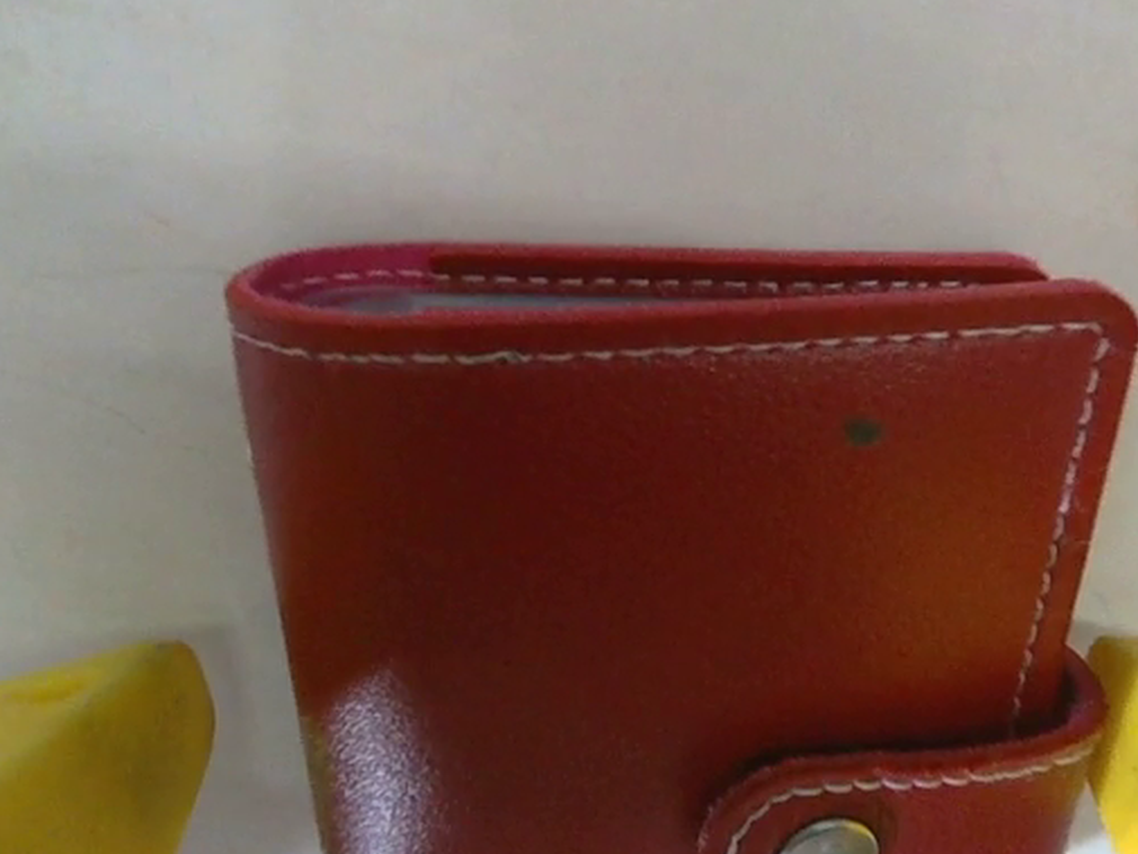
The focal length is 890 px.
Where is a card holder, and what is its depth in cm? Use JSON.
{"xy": [670, 562], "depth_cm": 7.1}
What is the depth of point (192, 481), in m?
0.092
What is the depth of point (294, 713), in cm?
10.4
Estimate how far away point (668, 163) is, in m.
0.080
